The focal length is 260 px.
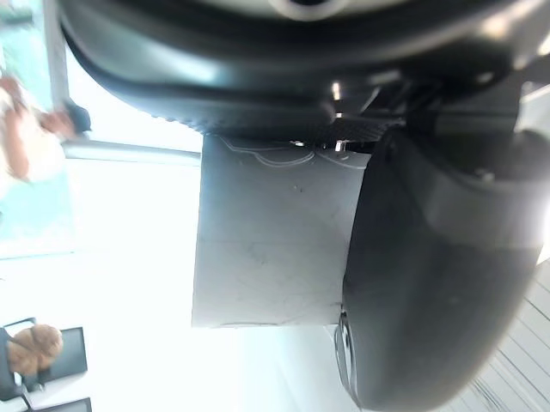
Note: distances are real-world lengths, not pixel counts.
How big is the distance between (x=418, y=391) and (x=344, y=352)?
0.022 meters

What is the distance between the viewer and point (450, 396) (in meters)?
0.069

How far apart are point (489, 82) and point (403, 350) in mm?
59

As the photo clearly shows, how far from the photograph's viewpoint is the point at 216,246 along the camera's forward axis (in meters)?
0.079

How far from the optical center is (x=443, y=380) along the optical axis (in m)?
0.066

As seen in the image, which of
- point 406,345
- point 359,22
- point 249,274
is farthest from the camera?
point 249,274

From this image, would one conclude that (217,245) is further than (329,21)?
Yes

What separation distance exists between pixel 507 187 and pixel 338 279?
0.050 meters

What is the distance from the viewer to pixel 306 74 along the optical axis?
4.6 cm

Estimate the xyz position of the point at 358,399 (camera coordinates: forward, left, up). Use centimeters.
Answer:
(7.8, -2.2, -5.6)

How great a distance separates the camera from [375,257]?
0.065 meters

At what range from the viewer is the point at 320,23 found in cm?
4.1

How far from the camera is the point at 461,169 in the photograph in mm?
44

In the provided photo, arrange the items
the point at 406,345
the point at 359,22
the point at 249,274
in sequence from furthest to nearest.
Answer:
the point at 249,274 → the point at 406,345 → the point at 359,22

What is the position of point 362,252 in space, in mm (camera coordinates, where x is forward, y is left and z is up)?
(70, -21, -10)

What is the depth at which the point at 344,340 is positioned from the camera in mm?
82

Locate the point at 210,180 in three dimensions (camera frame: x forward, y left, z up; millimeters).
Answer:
(77, 23, 11)

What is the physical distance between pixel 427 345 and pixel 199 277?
65mm

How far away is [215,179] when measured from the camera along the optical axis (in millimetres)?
78

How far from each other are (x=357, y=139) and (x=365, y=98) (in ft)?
0.084

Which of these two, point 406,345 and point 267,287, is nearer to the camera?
point 406,345

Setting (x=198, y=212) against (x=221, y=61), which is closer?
(x=221, y=61)

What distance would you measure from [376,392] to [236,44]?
0.091 metres
